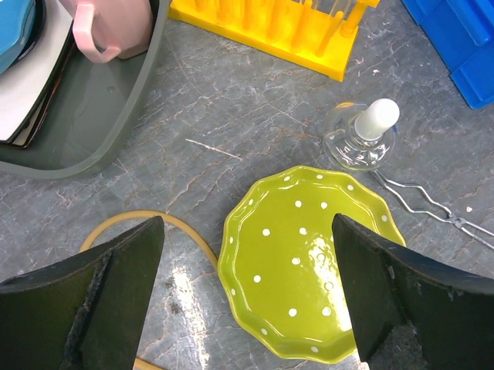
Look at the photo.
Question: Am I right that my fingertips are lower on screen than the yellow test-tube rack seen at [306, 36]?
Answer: Yes.

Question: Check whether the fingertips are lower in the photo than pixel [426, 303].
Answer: No.

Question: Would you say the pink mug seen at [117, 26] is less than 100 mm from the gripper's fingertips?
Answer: No.

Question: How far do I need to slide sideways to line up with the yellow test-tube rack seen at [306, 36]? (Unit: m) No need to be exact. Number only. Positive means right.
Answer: 0.07

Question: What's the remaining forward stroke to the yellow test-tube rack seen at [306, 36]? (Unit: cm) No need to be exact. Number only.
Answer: 30

